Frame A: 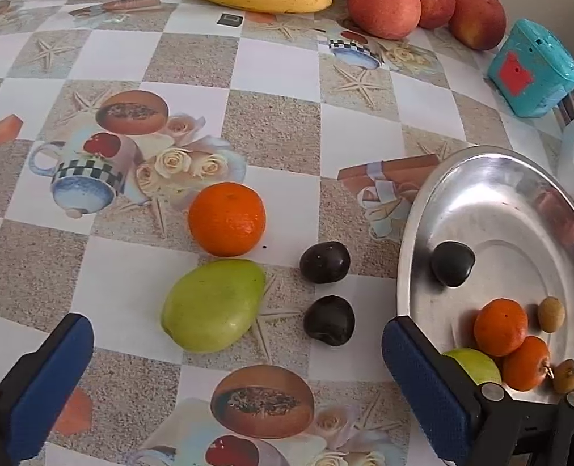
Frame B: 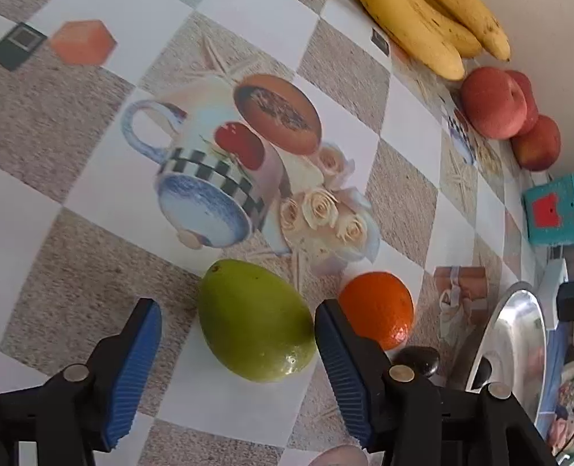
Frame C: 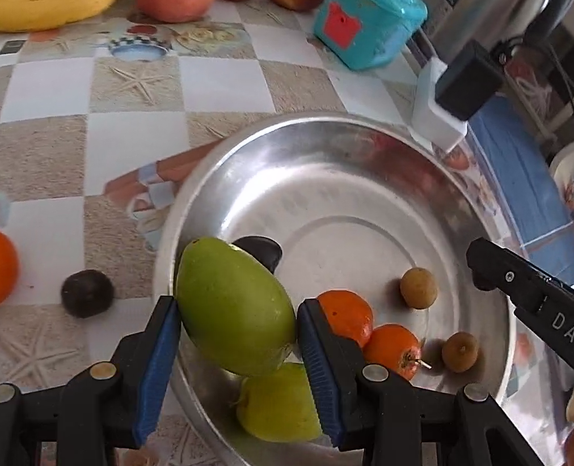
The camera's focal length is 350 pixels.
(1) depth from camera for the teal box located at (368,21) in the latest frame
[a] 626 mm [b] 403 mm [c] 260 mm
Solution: c
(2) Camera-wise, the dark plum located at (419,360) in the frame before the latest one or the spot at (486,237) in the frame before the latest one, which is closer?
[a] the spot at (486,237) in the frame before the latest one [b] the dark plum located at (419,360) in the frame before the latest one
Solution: b
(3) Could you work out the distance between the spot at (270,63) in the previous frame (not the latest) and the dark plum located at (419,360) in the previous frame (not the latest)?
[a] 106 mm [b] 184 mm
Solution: b
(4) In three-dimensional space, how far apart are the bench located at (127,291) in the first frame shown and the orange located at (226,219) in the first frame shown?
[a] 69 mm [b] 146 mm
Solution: a
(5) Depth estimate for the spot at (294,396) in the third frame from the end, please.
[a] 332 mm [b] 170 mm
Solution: b
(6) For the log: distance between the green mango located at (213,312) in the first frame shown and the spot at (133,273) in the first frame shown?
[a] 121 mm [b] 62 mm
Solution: b
